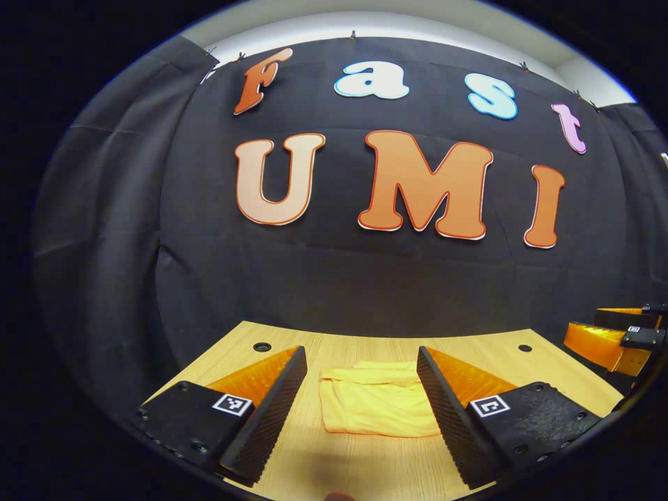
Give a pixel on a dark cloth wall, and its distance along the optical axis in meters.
(348, 278), 0.650 meters
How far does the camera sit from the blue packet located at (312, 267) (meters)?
I don't see any blue packet in this image.
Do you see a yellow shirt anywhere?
yes
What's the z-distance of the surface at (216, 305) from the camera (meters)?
0.705 meters
